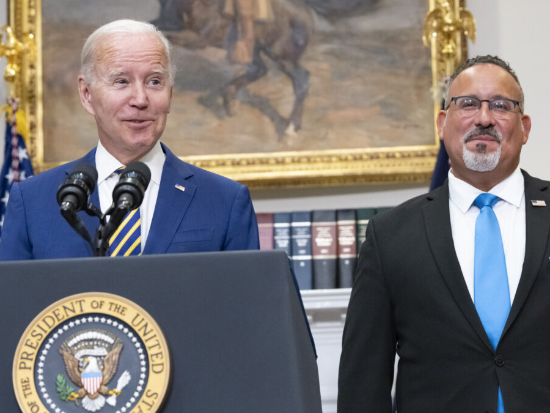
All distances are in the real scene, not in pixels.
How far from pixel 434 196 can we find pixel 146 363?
5.40 feet

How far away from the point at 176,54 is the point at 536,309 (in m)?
3.07

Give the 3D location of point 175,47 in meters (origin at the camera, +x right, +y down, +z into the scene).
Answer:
(-0.58, -0.92, 5.03)

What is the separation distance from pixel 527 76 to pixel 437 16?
1.90ft

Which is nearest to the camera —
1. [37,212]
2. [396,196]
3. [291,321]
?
[291,321]

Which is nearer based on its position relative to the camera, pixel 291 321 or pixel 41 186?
pixel 291 321

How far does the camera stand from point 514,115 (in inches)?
111

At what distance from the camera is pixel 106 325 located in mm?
1445

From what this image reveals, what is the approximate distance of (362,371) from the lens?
2.71 m

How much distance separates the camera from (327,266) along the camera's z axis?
14.8 ft

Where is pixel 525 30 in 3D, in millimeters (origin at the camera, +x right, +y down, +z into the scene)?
(1362, -955, 4734)

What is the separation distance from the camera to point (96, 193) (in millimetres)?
2245

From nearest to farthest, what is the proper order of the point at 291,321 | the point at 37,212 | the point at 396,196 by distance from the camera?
the point at 291,321 < the point at 37,212 < the point at 396,196

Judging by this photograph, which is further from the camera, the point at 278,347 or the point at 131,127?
the point at 131,127

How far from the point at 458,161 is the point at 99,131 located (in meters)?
1.16

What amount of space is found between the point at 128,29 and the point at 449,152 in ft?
3.77

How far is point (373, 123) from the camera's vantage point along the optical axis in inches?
193

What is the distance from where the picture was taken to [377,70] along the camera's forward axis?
16.3ft

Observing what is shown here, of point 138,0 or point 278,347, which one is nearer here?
point 278,347

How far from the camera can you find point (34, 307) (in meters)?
1.48

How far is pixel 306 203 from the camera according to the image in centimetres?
495

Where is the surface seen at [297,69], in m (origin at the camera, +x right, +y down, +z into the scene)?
(0.13, -0.79, 4.99)

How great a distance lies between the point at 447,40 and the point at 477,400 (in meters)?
2.64
